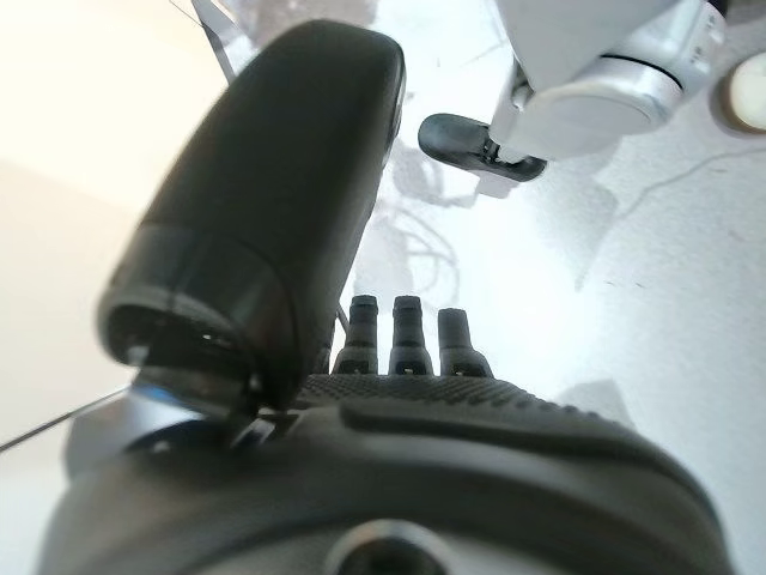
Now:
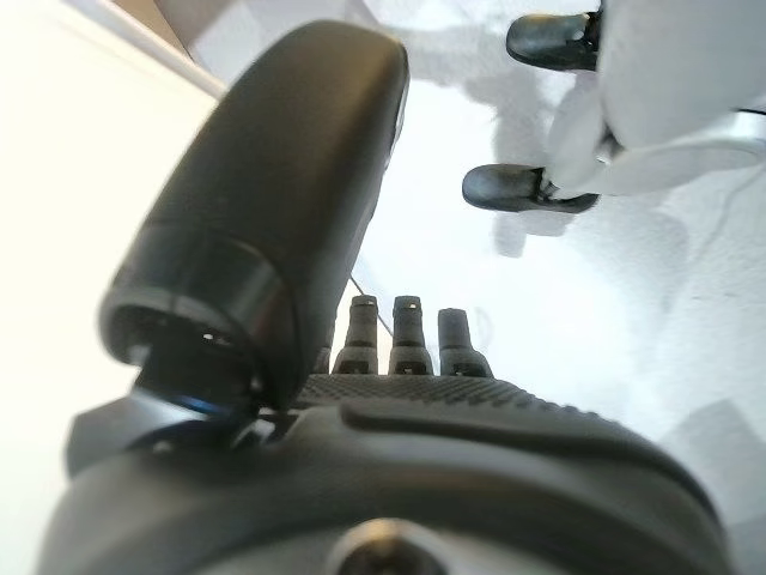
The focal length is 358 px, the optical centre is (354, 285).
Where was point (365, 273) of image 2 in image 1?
hidden
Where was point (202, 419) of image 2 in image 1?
on the gripper
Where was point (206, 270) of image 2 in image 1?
on the gripper
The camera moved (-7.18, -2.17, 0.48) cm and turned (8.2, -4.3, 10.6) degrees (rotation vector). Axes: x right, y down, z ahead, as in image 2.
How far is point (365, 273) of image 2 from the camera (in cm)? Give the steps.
In image 1: hidden, so can't triangulate
Estimated depth ≈ 70.0 cm
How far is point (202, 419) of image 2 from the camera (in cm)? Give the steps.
In image 1: it moves with the camera, so can't triangulate
Estimated depth ≈ 5.3 cm
